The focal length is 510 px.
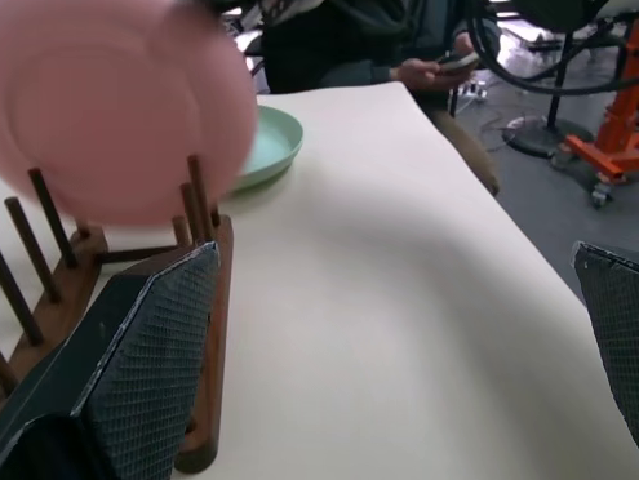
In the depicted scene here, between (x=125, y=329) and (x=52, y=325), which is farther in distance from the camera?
(x=52, y=325)

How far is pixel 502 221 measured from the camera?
438mm

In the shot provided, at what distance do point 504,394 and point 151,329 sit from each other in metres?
0.263

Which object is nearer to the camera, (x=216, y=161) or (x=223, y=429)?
(x=223, y=429)

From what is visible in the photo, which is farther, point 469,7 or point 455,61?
point 455,61

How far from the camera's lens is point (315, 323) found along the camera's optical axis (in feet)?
1.137

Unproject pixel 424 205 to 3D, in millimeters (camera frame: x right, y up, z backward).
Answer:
(97, 31, -466)

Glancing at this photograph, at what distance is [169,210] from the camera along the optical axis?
0.385m

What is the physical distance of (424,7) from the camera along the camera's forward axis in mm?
968

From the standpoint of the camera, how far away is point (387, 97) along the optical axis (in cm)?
71.7

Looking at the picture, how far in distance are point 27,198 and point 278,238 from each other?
187 millimetres

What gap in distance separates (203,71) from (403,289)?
20.4cm

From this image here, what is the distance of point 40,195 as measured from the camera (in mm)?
348

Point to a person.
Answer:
(382, 20)

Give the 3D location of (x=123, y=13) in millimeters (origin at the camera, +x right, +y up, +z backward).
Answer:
(-116, 134, -298)

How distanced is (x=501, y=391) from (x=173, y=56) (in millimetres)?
284

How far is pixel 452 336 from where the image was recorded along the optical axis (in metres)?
0.329

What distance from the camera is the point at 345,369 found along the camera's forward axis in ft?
1.025
